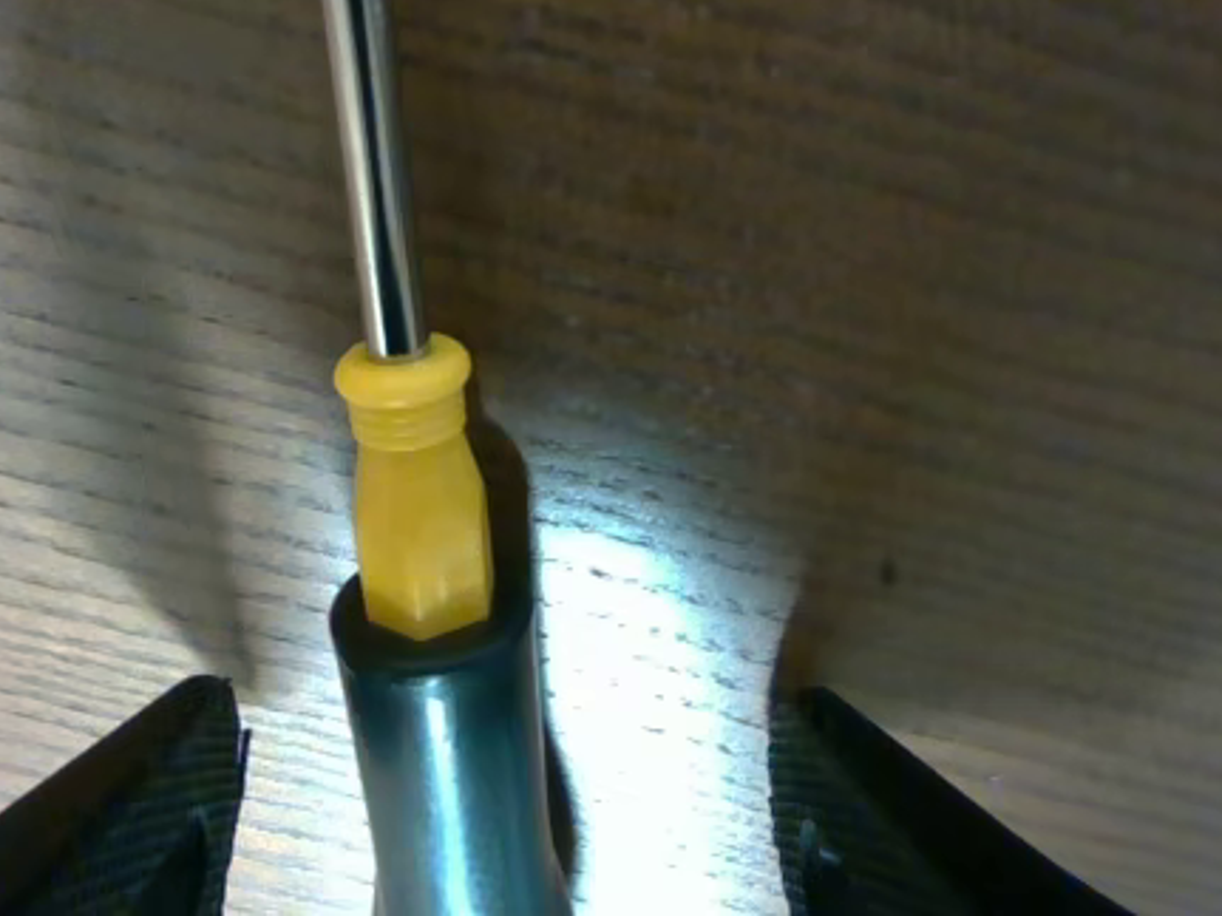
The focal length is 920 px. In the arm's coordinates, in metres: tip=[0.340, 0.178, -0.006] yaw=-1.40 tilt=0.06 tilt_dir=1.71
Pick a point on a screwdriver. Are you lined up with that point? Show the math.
Screwdriver: pixel (415, 503)
Spot straight below the gripper: (501, 732)
Offset right in the picture ≈ -0.007 m
Offset up in the picture ≈ 0.032 m
Picture right, in the arm's axes = (cos(yaw), sin(yaw)) = (cos(-1.40), sin(-1.40)) = (0.170, -0.985)
Picture up, in the arm's axes = (-sin(yaw), cos(yaw)) = (0.985, 0.170)
Move = offset right × picture right + offset up × picture up = -0.007 × (0.170, -0.985) + 0.032 × (0.985, 0.170) = (0.030, 0.012) m
Goal = tip + move = (0.340, 0.178) + (0.030, 0.012) = (0.370, 0.190) m
Length of the move = √(0.030² + 0.012²) = 0.032 m
Lined up (within 0.02 m)? 0.032 ≥ 0.02, so no
